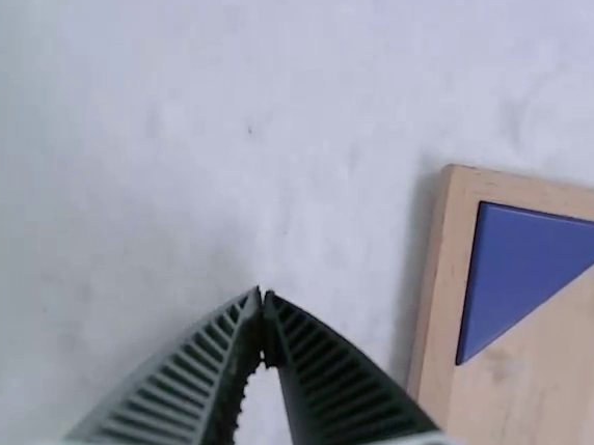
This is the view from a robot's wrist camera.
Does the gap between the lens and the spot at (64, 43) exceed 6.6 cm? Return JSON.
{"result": true}
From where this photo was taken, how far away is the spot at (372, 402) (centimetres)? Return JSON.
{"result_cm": 8.7}
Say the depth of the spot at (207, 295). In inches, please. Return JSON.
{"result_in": 5.6}
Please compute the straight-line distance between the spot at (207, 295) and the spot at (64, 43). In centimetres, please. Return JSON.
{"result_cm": 8.7}
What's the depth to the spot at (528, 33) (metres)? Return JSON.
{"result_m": 0.150}
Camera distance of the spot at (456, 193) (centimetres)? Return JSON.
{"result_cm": 13.8}
